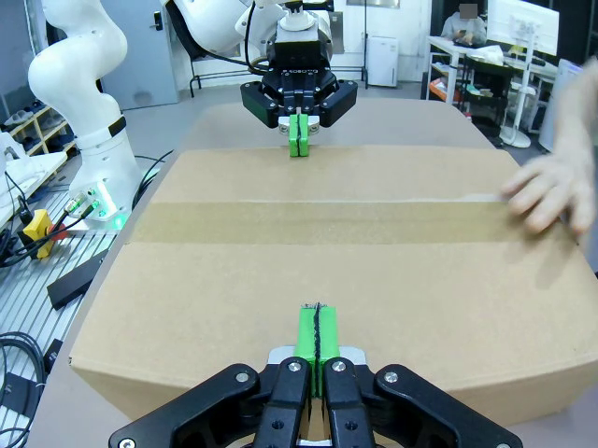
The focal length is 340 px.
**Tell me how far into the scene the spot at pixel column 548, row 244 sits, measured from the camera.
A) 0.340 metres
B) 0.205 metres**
B)

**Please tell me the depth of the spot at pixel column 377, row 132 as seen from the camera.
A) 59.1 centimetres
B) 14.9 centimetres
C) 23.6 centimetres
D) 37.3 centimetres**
A)

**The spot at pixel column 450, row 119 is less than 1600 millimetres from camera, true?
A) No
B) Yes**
B)

